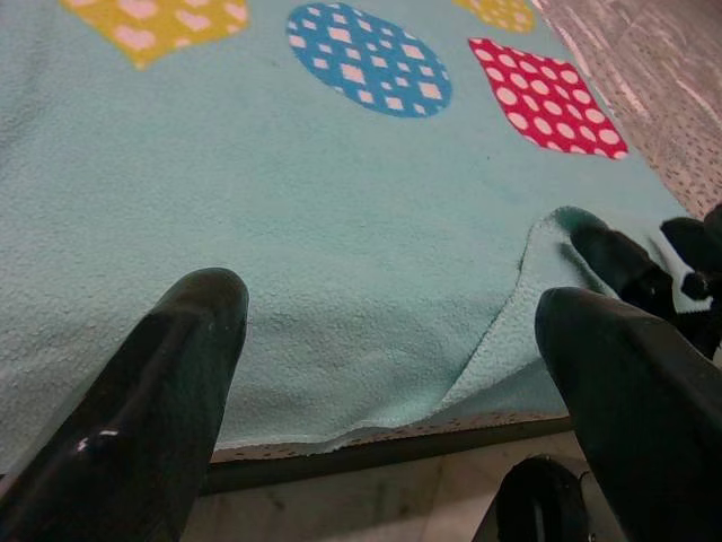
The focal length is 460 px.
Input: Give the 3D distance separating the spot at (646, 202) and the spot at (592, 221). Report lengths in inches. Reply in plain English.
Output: Best guess: 4.4 inches.
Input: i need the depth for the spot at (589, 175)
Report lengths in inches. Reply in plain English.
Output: It's about 14.1 inches away.
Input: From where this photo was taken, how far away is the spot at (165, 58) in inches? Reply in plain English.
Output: 9.8 inches, roughly.
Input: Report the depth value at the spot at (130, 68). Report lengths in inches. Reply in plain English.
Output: 9.2 inches, roughly.
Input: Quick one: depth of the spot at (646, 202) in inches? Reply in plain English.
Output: Its depth is about 14.4 inches.
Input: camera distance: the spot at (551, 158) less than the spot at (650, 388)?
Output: no
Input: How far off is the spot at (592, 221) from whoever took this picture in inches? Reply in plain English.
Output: Around 11.4 inches.
